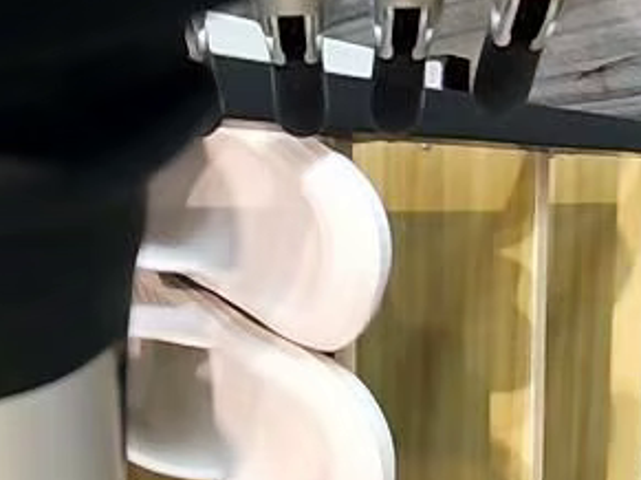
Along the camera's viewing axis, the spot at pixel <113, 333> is seven centimetres out.
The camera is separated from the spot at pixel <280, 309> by thirty-two centimetres.
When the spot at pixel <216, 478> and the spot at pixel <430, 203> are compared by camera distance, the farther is the spot at pixel <430, 203>.
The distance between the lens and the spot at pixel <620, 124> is forty-six centimetres.
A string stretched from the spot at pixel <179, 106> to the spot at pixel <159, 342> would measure thirty-one centimetres.
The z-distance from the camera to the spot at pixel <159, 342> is thirty-five centimetres.
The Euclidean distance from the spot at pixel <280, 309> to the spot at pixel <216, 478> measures ten centimetres.
